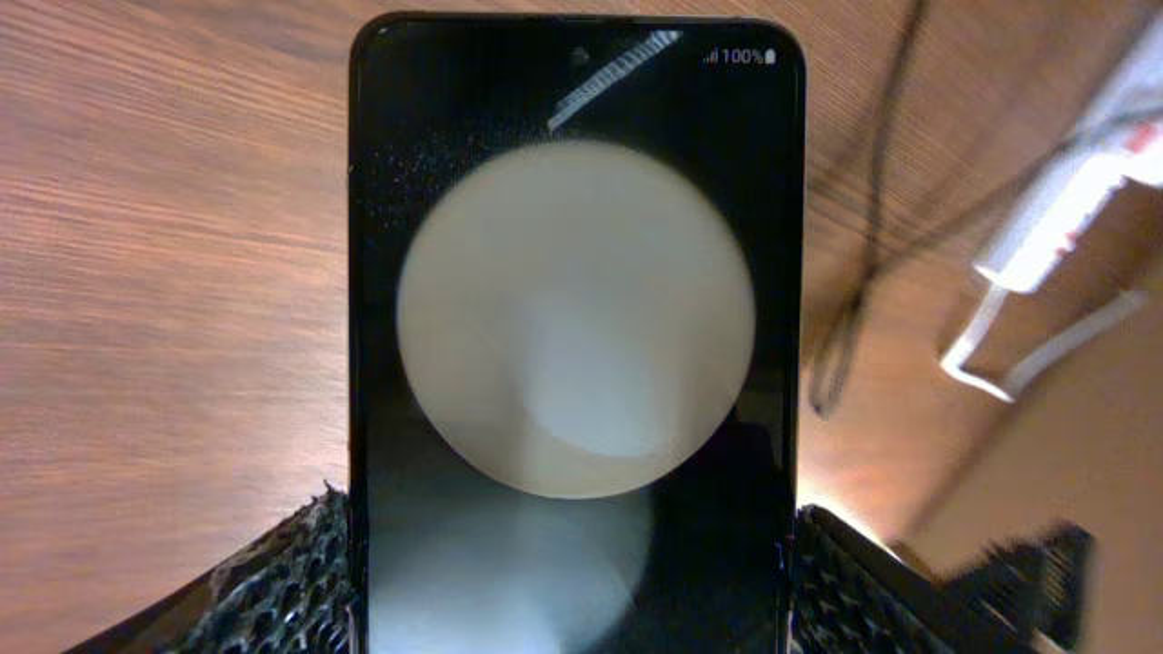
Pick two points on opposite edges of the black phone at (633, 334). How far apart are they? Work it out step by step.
Physical size ≈ 6.8 cm
Edges: (351, 334), (798, 334)
Size in the image = 798 − 351 = 447 px
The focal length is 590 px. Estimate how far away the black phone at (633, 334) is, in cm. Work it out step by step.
Depth = focal length × physical size ÷ size in the image = 590 × 6.8 ÷ 447 = 9.0 cm
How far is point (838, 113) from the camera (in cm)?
30.5
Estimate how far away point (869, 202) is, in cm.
35.8
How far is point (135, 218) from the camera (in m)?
0.18
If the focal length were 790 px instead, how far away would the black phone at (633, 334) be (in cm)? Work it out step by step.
Depth = focal length × physical size ÷ size in the image = 790 × 6.8 ÷ 447 = 12.0 cm
